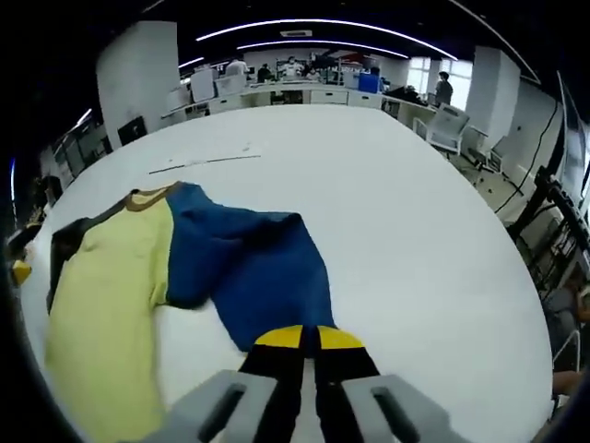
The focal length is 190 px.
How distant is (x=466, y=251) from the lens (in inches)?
7.14

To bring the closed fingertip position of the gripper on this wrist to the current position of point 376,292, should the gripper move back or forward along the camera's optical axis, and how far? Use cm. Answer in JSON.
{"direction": "forward", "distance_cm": 2.8}

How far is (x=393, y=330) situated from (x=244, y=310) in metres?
0.116

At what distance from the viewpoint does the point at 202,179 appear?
11.36 inches

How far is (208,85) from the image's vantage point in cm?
149.2

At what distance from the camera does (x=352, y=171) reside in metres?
0.296

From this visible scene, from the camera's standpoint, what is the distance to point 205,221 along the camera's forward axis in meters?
0.177

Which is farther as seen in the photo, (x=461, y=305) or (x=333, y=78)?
(x=333, y=78)

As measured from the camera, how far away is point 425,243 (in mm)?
192

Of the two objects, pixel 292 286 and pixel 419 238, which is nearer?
pixel 292 286

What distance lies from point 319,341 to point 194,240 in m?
0.143

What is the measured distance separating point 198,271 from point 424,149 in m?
0.552

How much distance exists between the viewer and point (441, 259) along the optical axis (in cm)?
17.5

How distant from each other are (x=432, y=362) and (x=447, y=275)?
0.308 feet

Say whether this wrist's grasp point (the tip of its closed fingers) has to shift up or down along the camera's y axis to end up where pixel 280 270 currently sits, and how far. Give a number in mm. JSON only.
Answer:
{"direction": "up", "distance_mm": 26}

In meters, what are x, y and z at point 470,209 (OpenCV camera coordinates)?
(0.279, -0.044, 0.239)

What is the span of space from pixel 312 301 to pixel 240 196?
180 mm

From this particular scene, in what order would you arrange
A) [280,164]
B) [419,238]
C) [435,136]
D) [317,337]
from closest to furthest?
1. [317,337]
2. [419,238]
3. [280,164]
4. [435,136]

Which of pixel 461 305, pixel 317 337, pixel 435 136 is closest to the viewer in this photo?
pixel 317 337

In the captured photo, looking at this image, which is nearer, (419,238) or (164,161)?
(419,238)

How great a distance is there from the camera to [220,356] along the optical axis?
0.117 m

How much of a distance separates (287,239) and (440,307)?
16.1cm

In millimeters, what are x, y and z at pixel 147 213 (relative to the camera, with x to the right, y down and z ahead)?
(-242, -34, 222)

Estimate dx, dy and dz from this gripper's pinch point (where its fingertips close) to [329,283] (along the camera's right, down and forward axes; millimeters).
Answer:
(9, -14, 35)

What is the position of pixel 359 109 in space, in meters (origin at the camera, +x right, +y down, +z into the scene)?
(0.244, -0.567, 0.714)

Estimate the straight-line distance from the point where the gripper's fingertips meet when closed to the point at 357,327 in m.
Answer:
0.033

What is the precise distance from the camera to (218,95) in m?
1.633
